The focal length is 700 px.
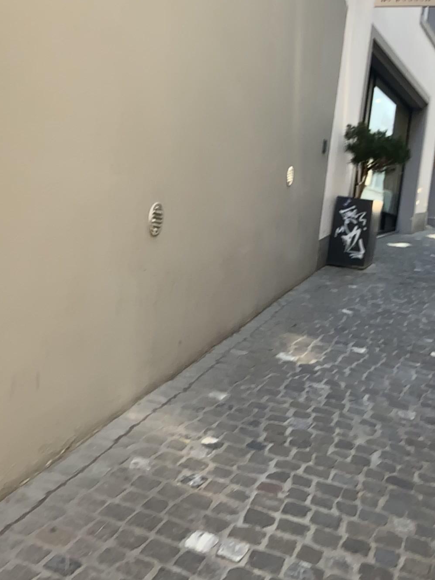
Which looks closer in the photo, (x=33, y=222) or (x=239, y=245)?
(x=33, y=222)

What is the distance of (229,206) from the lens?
13.9 ft

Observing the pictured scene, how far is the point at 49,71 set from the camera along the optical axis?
223 centimetres

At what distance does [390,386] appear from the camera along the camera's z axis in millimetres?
3778

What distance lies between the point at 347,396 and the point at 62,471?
1611 mm

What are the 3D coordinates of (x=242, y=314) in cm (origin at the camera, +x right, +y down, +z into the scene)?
(17, 17, 478)

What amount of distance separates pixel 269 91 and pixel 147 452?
2915mm

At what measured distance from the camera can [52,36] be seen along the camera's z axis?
221cm

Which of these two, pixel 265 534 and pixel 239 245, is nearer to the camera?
pixel 265 534

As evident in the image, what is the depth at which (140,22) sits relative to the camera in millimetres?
2755

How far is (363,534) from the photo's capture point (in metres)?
2.33

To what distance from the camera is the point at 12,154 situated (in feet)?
6.94

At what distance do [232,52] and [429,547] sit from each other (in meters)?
2.77

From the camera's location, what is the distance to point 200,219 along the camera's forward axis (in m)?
3.75

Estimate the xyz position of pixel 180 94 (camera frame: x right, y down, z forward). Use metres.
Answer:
(-0.17, -0.91, 3.25)

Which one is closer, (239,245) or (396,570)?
(396,570)

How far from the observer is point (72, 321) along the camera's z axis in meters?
2.60

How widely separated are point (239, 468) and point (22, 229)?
122cm

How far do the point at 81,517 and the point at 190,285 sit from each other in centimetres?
170

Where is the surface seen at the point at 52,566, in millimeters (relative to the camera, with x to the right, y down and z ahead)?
(-464, 778, 2000)

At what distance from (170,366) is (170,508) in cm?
131
